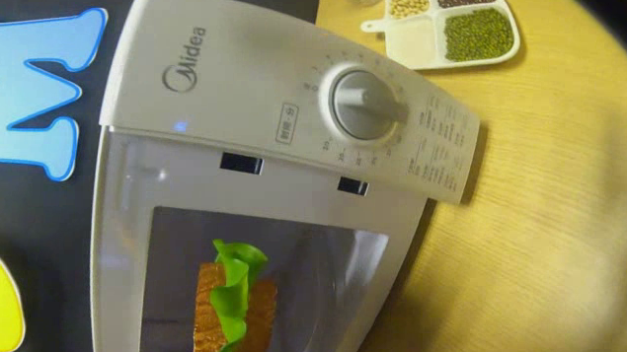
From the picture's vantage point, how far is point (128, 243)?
0.136 metres

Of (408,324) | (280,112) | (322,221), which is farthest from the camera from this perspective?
(408,324)

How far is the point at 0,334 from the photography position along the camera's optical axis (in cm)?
27.3

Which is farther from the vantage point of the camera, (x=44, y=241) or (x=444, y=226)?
(x=44, y=241)

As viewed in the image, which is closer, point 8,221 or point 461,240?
point 461,240

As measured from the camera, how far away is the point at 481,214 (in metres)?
0.220

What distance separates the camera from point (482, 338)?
182 millimetres

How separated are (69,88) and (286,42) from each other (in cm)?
43.5

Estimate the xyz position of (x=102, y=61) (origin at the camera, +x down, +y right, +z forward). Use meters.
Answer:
(-0.234, -0.302, 0.391)

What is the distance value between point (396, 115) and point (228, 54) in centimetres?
9.0

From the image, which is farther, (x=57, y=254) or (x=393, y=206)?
(x=57, y=254)

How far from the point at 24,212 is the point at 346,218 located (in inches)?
19.11

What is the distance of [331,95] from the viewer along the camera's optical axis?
0.146 meters

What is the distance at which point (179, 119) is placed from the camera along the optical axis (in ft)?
0.384

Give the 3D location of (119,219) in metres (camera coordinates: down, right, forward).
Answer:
(0.021, -0.094, 0.132)

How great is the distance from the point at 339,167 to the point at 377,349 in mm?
217

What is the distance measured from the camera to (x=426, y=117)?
0.182m

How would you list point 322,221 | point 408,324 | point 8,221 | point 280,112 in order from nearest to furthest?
point 280,112
point 322,221
point 408,324
point 8,221

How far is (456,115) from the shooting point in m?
0.198

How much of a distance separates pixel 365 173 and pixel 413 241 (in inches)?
5.24

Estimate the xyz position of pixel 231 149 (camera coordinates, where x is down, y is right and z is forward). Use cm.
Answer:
(-1.4, -3.5, 13.3)

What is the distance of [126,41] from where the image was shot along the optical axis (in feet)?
0.333

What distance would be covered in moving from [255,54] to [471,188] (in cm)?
19.4
